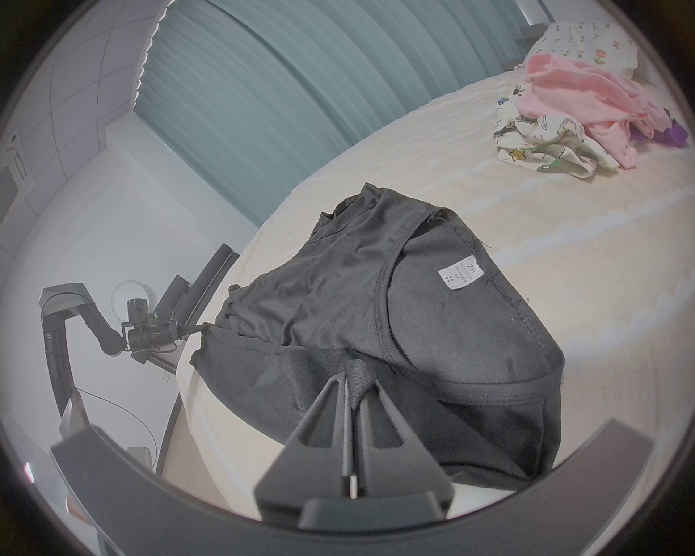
pixel [280, 253] depth from viewpoint: 47.4 cm
nearer to lens (pixel [356, 180] / pixel [351, 289]): pixel [351, 289]
pixel [233, 277] behind pixel [450, 388] (depth): 62.4 cm
deeper object, pixel [370, 268] vs pixel [219, 372]: pixel [219, 372]
Euclidean distance pixel [370, 268] to pixel [351, 289]: 3.0 cm
true distance pixel [233, 277] to pixel [280, 253]: 39.1 cm
